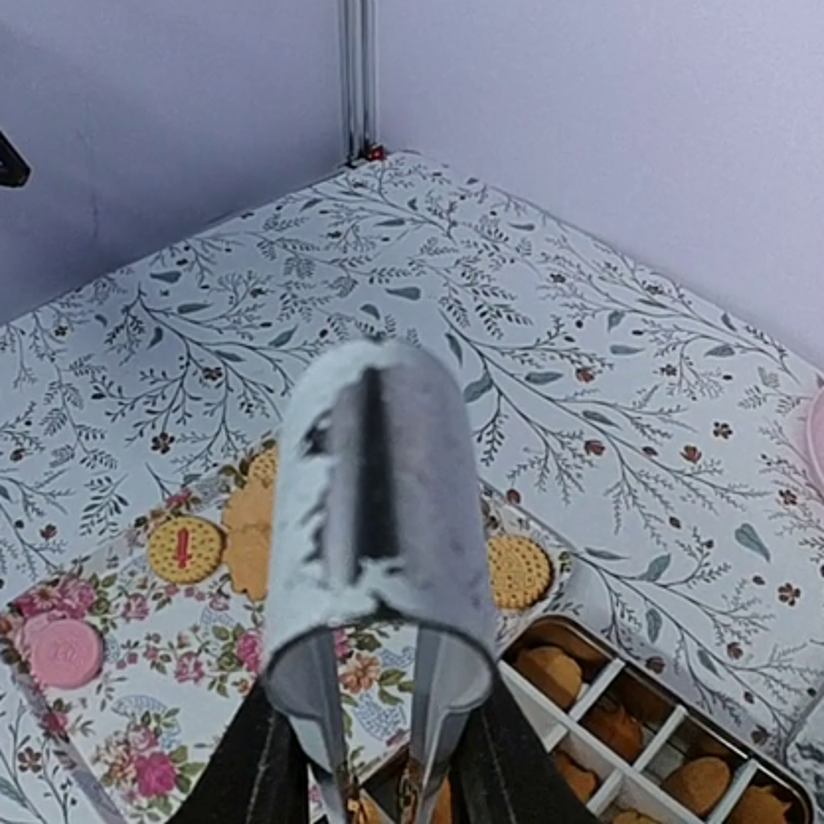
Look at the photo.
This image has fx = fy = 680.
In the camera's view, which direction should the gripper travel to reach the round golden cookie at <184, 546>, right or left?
left
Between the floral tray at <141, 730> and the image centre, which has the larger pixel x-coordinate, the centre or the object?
the centre
